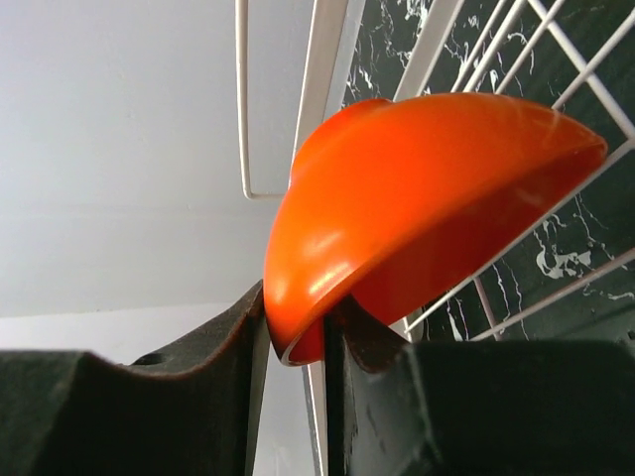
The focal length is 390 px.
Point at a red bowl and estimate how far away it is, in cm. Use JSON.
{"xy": [427, 198], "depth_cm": 8.1}
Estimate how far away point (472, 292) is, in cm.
24.9
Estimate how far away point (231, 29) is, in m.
0.443
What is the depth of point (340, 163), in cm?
9.7
